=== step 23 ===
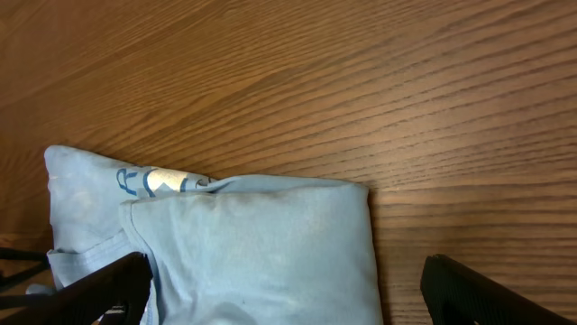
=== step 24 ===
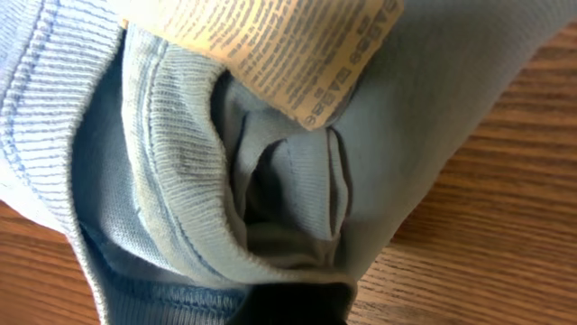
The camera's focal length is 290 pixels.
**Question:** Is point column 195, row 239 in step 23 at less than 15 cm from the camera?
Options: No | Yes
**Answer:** No

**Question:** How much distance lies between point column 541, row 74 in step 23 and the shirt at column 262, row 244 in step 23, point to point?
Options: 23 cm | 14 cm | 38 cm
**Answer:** 23 cm

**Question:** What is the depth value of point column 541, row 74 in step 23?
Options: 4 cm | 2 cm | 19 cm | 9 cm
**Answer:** 19 cm

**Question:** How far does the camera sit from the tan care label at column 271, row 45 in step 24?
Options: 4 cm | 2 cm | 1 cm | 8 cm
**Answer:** 8 cm

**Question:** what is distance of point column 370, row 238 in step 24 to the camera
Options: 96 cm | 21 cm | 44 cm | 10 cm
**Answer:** 10 cm

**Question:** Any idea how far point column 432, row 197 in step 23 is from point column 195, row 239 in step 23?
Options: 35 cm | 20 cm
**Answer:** 20 cm

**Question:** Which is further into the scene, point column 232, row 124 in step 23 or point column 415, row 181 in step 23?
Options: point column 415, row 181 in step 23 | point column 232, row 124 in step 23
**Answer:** point column 232, row 124 in step 23

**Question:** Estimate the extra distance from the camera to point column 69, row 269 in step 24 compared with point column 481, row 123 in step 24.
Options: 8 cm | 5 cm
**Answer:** 8 cm

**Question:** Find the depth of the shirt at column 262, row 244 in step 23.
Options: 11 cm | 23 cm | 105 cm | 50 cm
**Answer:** 23 cm

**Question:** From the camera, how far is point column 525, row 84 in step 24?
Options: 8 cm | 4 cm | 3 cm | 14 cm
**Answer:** 8 cm

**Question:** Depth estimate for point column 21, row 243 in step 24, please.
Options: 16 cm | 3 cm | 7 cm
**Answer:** 16 cm

